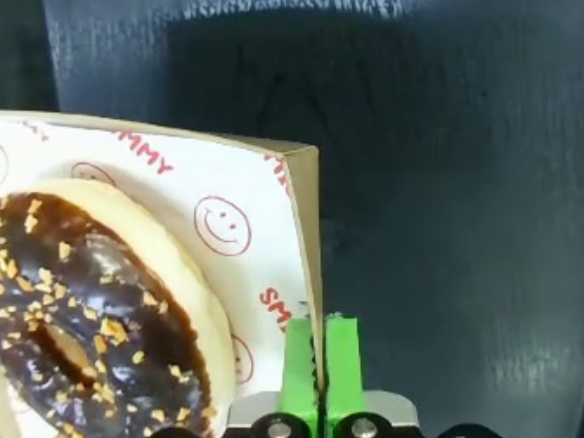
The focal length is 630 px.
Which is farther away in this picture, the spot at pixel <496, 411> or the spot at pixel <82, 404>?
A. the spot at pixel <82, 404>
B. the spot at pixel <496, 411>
B.
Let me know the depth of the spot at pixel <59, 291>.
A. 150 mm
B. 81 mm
A.
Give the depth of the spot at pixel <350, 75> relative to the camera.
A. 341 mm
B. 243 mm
B.
